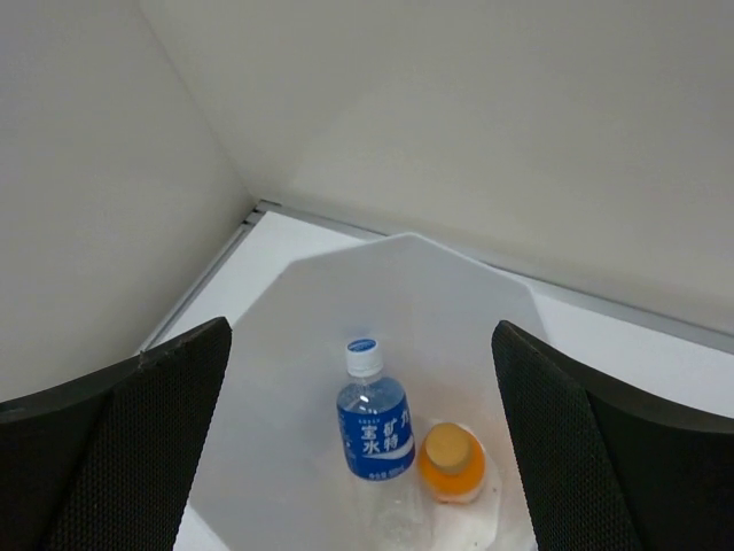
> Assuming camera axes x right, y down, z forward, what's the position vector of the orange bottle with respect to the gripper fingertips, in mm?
(71, 147, 238)
